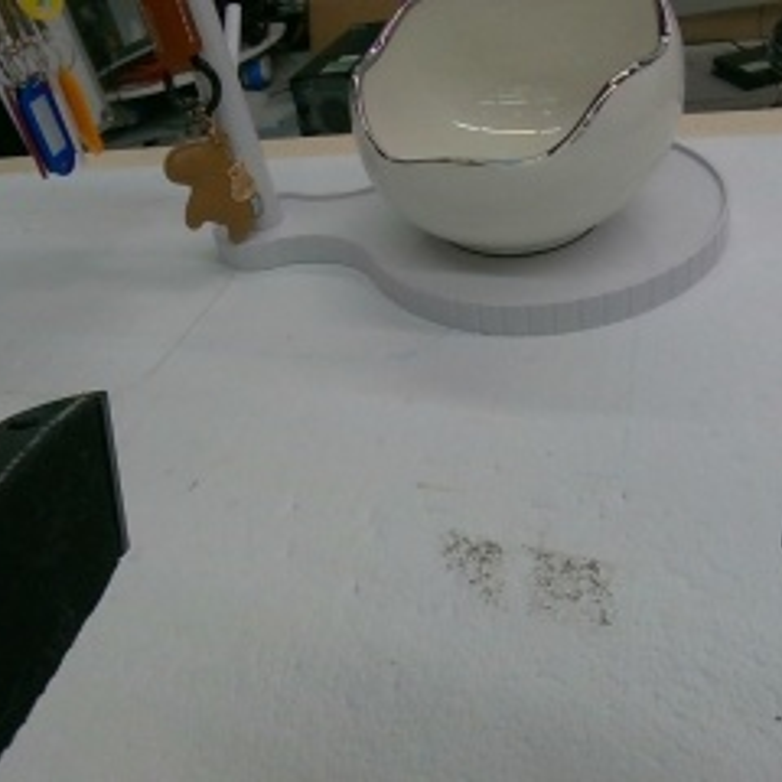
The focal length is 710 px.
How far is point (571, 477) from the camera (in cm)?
22.9
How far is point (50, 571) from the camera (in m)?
0.077
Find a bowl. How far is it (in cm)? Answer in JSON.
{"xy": [519, 92], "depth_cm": 33.5}
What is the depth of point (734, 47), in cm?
211.9
